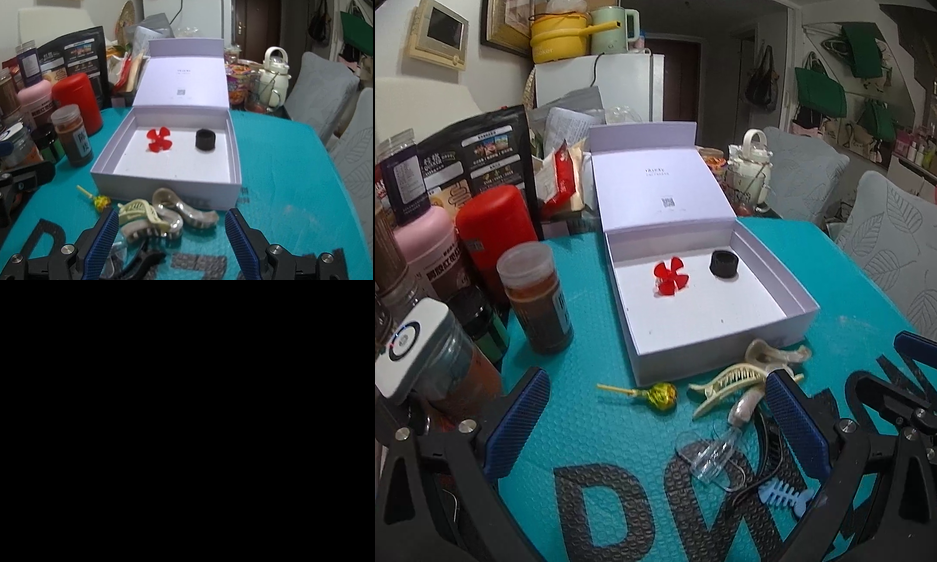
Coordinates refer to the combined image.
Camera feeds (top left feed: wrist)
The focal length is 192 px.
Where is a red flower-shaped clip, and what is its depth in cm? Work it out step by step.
Location: (159, 140)
Edge pixels: (157, 131), (161, 151)
Apparent span = √((161 − 157)² + (151 − 131)²) = 20 px
Actual span ≈ 4.0 cm
Distance from the camera = focal length × actual span / apparent span = 192 × 4.0 / 20 = 38.4 cm
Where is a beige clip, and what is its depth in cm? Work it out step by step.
Location: (185, 211)
Edge pixels: (152, 195), (214, 225)
Apparent span = √((214 − 152)² + (225 − 195)²) = 69 px
Actual span ≈ 9.0 cm
Distance from the camera = focal length × actual span / apparent span = 192 × 9.0 / 69 = 25.0 cm
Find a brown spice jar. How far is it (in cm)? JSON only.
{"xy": [73, 135], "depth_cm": 32.0}
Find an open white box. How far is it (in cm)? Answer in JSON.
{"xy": [163, 185], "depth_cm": 25.7}
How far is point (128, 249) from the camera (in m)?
0.23
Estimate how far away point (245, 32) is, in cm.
291.4
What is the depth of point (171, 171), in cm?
33.9
